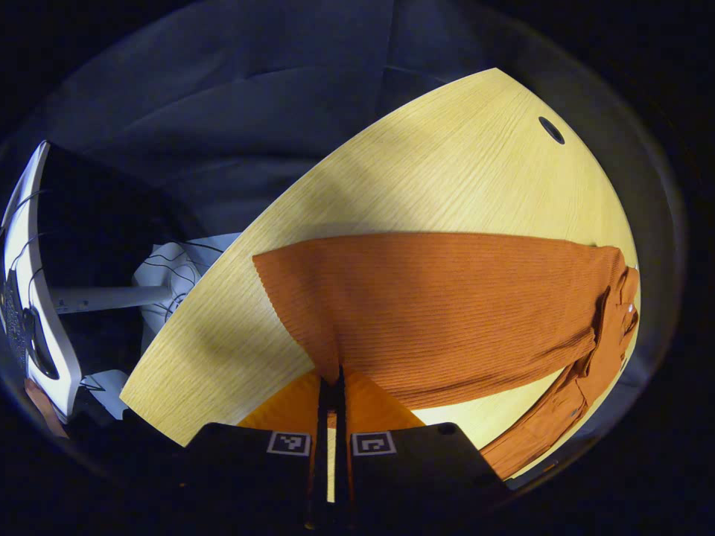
Estimate, in the real 3D scene, the distance from point (219, 112) to point (281, 132). Use centimetres. Roughly is fine.
about 18 centimeters
Is it point (281, 132) or point (156, 278) that's closer to the camera?
point (281, 132)
In this picture, how far from the camera is point (246, 418)? Use centimetres. Roughly is fine.
about 7 centimeters
